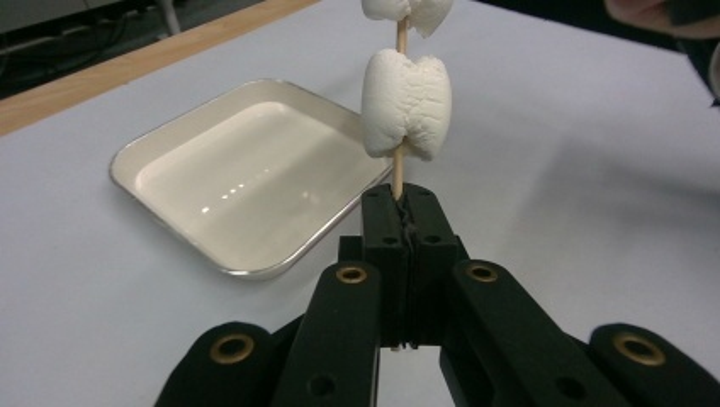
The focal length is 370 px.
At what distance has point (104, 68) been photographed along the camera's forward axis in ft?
1.269

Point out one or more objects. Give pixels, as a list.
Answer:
- thin wooden skewer (398, 173)

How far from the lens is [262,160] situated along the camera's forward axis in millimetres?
265

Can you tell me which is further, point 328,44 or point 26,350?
point 328,44

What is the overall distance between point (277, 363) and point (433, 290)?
0.036 m

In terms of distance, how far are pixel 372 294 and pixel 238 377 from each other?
0.085ft

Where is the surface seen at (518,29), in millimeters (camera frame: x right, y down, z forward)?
(187, -206, 433)

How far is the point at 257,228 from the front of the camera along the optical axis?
0.224 meters

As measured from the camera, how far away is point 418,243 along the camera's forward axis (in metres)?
0.078

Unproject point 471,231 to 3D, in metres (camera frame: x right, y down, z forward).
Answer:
(0.069, 0.017, 0.229)

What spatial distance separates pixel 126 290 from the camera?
196 mm

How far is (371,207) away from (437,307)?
31 mm

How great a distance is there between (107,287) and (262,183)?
10.5 cm

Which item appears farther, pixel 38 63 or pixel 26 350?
pixel 38 63

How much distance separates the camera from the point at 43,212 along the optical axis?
0.753 ft

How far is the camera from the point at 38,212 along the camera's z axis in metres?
0.229

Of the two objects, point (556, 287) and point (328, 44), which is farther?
point (328, 44)

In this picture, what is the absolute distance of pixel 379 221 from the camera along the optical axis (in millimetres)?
89
